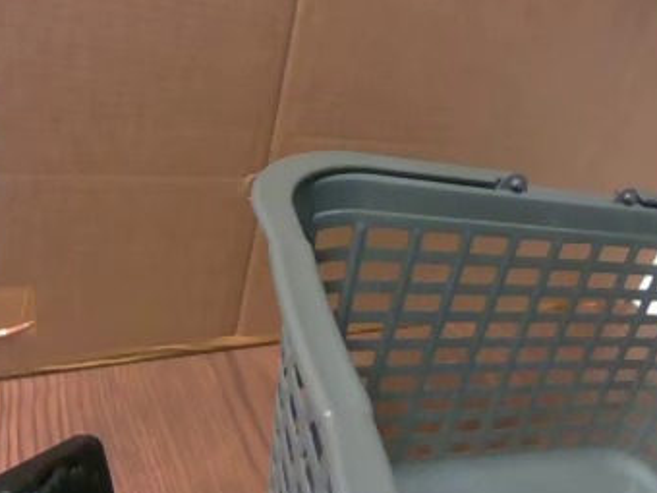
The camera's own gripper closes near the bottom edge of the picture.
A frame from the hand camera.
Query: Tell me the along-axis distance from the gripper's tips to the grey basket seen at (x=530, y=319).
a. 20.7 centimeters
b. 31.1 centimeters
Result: b
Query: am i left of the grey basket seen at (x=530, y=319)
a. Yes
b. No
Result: a
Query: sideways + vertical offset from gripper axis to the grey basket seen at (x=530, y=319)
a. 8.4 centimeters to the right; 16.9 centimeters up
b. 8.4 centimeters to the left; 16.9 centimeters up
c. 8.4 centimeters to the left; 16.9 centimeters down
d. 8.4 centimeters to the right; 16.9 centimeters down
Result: d
